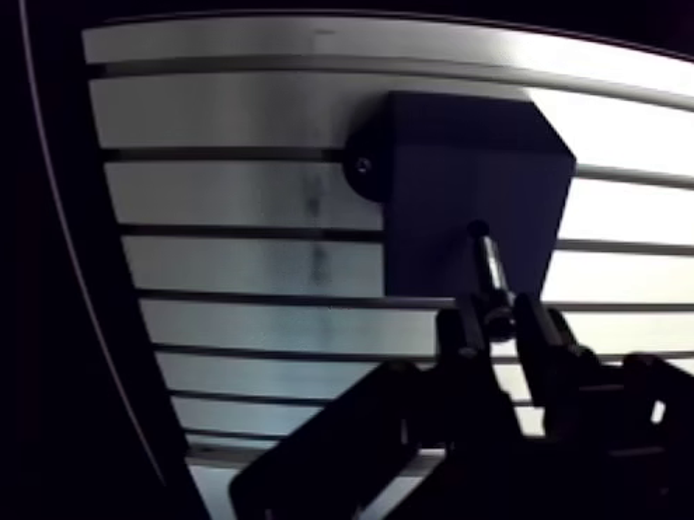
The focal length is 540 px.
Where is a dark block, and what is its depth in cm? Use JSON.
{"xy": [473, 156], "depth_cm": 20.5}
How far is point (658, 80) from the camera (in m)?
0.255
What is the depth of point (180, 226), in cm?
30.2
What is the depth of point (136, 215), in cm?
29.0
